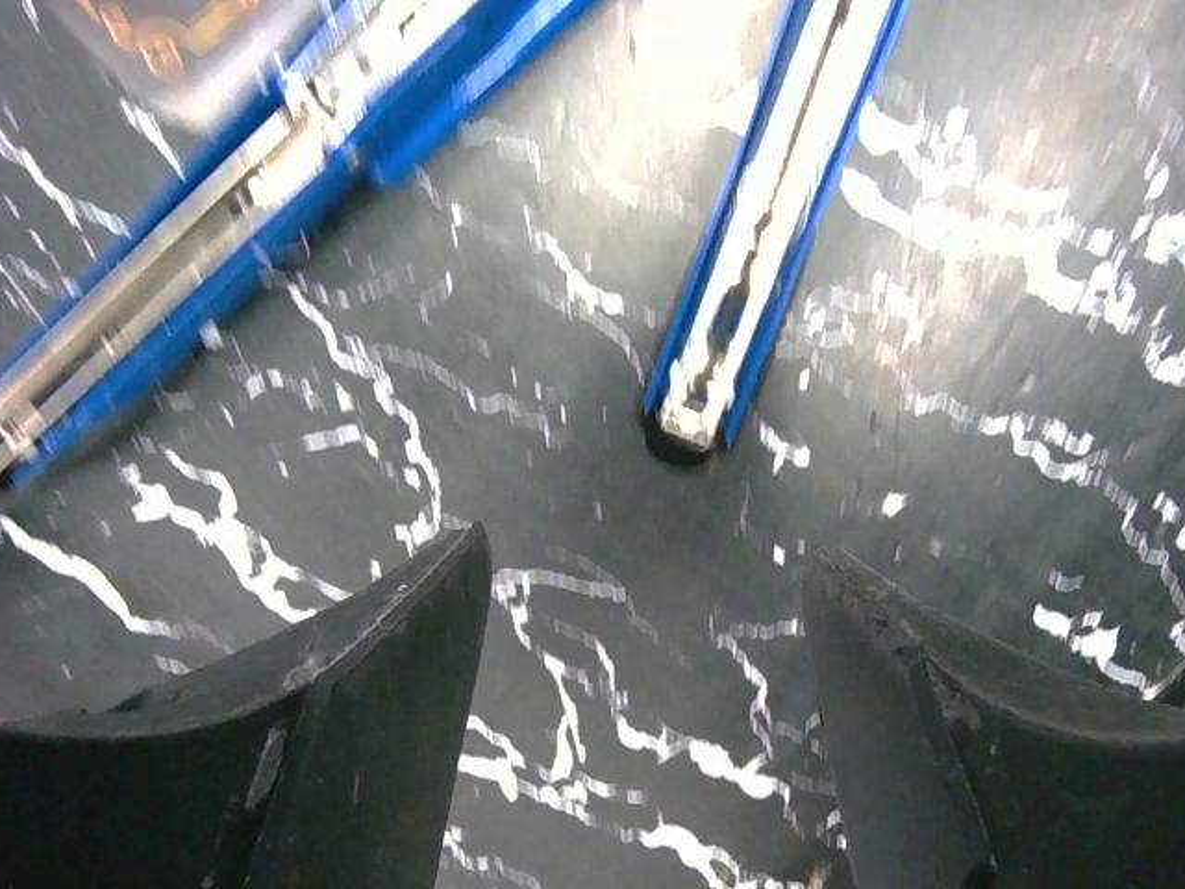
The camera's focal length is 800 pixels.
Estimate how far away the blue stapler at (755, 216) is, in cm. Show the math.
Real span ≈ 2.5 cm
Endpoints: (716, 201), (811, 238)
Apparent span = √((811 − 716)² + (238 − 201)²) = 102 px
Distance = focal length × real span / apparent span = 800 × 2.5 / 102 = 19.6 cm
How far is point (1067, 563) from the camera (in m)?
0.222
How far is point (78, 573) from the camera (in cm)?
24.8
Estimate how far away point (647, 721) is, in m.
0.246
